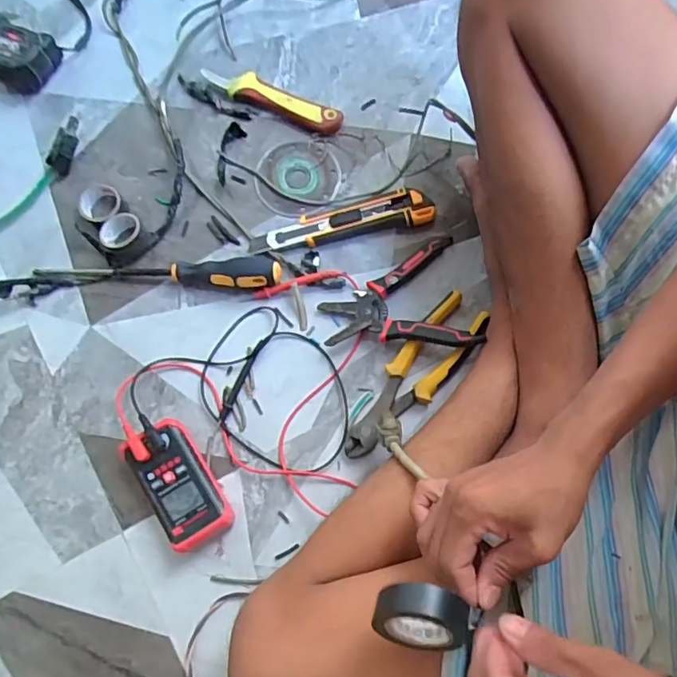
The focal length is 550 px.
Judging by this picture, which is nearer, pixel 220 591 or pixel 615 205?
pixel 615 205

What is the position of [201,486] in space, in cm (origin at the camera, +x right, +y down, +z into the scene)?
(-12.3, 14.3, 52.9)

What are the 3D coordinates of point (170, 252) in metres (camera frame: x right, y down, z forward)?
(-0.170, -0.085, 0.646)

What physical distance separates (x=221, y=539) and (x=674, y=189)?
1.655ft

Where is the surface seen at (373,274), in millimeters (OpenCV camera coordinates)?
(44, -64, 603)

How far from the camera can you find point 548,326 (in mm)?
466

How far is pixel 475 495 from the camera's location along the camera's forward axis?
1.026ft

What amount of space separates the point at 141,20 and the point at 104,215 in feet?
0.798

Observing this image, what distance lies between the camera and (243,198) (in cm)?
65.5

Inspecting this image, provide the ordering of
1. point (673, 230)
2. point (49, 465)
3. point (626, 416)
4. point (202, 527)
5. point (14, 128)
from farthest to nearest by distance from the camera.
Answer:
point (14, 128), point (49, 465), point (202, 527), point (673, 230), point (626, 416)

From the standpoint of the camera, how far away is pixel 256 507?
54.3cm

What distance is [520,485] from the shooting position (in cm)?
31.4

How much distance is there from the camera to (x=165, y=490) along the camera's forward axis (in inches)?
21.05

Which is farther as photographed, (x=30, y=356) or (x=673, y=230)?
(x=30, y=356)

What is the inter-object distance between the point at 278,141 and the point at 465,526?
1.647ft

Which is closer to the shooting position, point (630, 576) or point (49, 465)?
point (630, 576)

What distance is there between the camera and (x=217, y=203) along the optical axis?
651 millimetres

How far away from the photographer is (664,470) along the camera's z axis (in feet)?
1.193

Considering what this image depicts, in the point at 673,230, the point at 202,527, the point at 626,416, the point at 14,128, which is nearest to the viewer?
the point at 626,416

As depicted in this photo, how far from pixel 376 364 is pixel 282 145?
27.0 centimetres

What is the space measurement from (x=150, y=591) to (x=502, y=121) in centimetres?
52.8

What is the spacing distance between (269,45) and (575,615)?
0.684m

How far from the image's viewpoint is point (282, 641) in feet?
1.207
